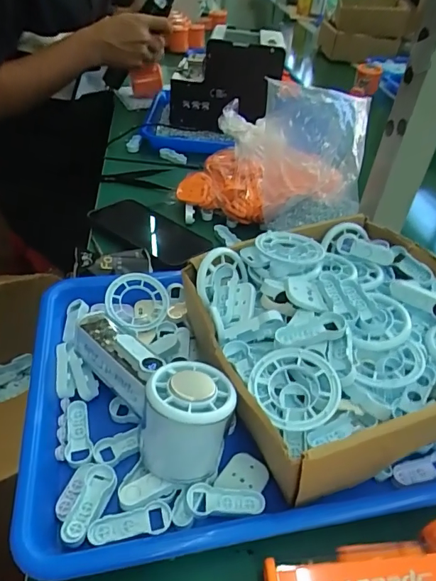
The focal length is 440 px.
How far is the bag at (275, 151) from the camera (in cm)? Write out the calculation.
Opposite edges: (178, 185), (357, 184)
True size: about 21.1 cm
Size in pixels = sqrt((357 - 178)^2 + (185 - 184)^2) = 179 px
Distance from the camera = focal length * true size / size in pixels = 440 * 21.1 / 179 = 51.9 cm
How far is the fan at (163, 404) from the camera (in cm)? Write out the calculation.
Opposite edges: (75, 343), (232, 420)
True size: about 12.5 cm
Size in pixels = sqrt((232 - 75)^2 + (420 - 343)^2) = 175 px
Distance from the camera = focal length * true size / size in pixels = 440 * 12.5 / 175 = 31.4 cm
